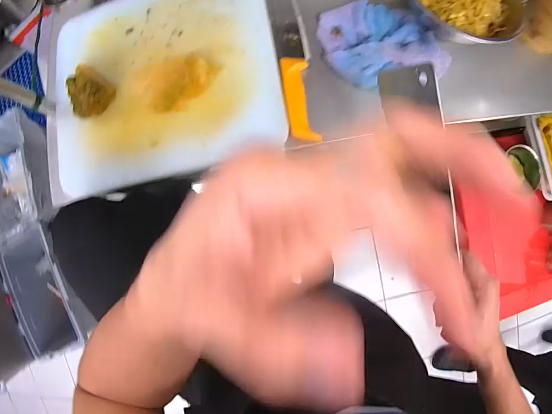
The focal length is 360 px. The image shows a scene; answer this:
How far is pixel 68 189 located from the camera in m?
0.533

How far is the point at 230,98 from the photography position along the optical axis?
513mm

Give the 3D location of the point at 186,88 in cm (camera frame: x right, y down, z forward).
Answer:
(-13.6, -17.5, 51.1)

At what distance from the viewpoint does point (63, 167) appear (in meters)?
0.536

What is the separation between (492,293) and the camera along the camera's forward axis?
1.105 ft

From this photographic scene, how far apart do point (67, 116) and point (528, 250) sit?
3.648ft

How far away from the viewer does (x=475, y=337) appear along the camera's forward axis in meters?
0.341

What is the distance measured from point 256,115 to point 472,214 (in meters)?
0.618

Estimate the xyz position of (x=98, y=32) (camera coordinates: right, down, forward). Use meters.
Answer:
(-0.323, -0.304, 0.533)

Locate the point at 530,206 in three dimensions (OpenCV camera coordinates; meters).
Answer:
(0.673, 0.000, 0.789)

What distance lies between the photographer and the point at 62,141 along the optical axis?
0.535 metres

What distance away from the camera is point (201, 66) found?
1.674ft

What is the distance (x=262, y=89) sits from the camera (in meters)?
0.514

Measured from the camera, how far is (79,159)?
20.76 inches
